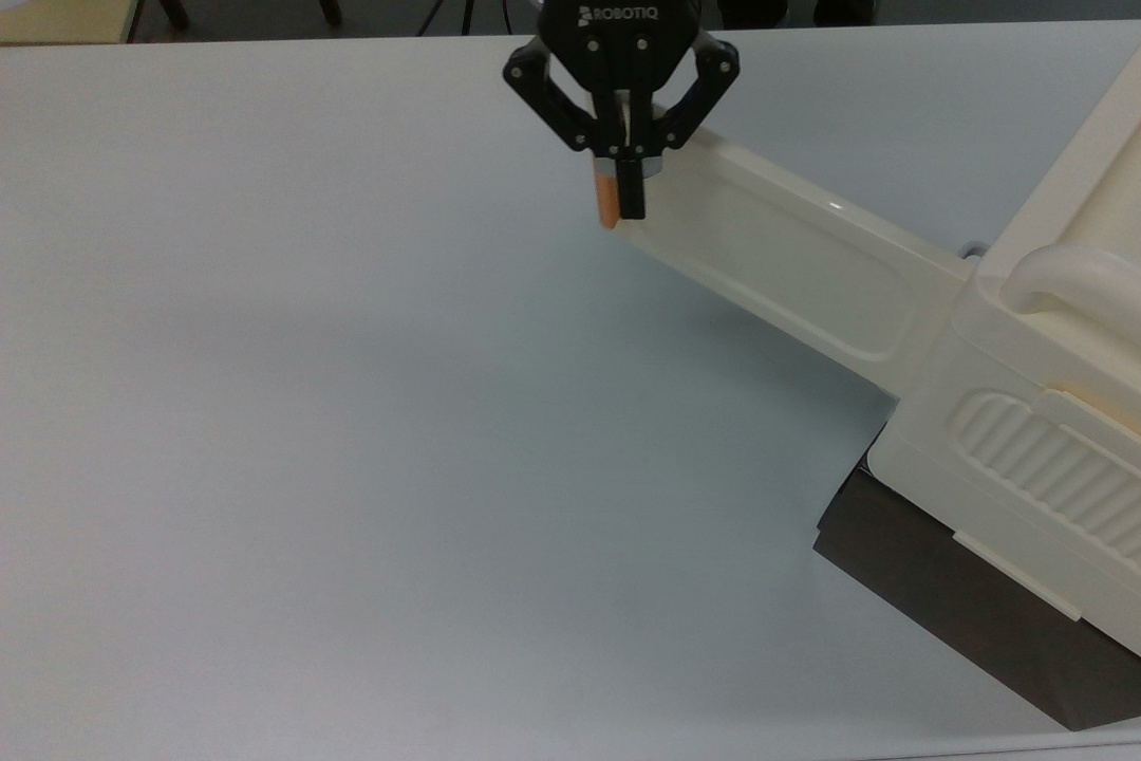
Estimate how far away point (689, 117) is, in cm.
50.9
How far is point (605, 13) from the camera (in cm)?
48.1
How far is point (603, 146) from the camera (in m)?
0.520
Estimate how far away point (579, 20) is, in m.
0.484
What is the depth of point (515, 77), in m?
0.500
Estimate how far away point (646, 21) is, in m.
0.482
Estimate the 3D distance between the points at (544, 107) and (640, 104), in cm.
5.3
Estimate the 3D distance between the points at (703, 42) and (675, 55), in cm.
1.6
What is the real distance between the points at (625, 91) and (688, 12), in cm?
5.4
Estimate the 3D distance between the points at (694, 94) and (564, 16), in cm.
7.8
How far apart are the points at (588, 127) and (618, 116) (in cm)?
2.0
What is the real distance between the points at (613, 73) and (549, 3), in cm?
4.7
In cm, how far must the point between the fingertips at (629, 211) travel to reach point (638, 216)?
1.3
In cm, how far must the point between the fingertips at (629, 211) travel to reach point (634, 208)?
1.4
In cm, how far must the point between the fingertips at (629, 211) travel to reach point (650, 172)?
3.1
